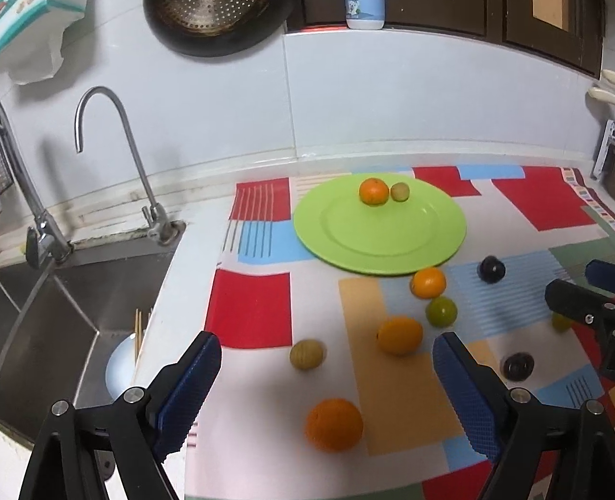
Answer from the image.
Could you estimate how far the spot at 158,239 is from the camera? I need it in millimeters. Just the number. 422
Determine whether the spot at 330,292 is located at a distance greater than 200 mm from the camera. Answer yes or no. Yes
Say the depth of the green plate at pixel 380,247. I need it in millimeters. Just the number. 331
How far is the small green fruit at pixel 399,191 from me, looking through this camera? I need it in millimeters. Just the number. 388
So how far away from us is the orange at pixel 333,424 in this picture? I need it in millimeters. Just the number. 162
Out of the spot at 389,42 and the spot at 518,193, which one is the farther away? spot at 518,193
what is distance between the green plate at pixel 380,247 and the small green fruit at pixel 399,191
I need it in millimeters. Just the number. 105
